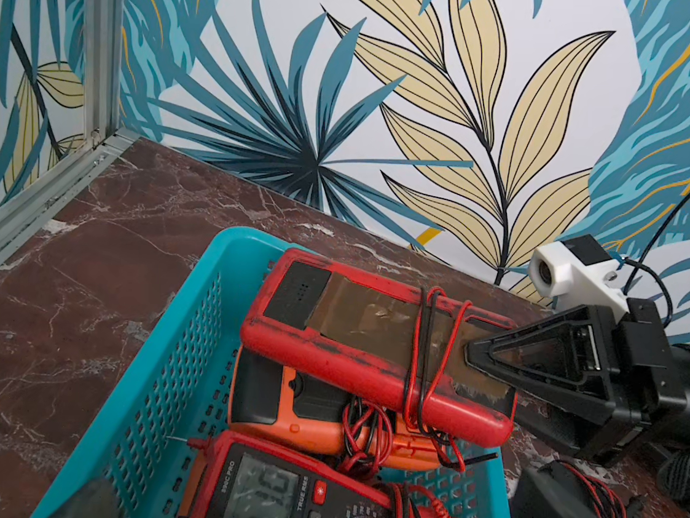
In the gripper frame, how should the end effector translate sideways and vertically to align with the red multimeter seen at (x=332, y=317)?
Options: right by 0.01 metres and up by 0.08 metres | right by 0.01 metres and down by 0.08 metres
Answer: right by 0.01 metres and down by 0.08 metres
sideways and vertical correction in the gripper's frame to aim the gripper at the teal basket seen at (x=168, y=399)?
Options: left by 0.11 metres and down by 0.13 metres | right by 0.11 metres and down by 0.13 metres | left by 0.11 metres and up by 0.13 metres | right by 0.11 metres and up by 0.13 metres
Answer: left by 0.11 metres and down by 0.13 metres
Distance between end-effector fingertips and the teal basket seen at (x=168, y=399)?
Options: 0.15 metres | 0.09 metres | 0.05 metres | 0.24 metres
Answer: 0.24 metres
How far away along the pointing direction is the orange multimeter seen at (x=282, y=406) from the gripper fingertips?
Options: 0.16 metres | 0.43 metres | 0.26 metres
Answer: 0.16 metres
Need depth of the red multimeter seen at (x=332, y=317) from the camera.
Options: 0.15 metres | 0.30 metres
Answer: 0.30 metres
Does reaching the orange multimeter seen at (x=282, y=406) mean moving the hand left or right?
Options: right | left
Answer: left
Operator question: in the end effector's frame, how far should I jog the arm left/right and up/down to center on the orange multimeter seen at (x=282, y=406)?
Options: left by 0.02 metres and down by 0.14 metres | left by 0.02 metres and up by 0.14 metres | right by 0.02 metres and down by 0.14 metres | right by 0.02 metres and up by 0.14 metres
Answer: left by 0.02 metres and down by 0.14 metres
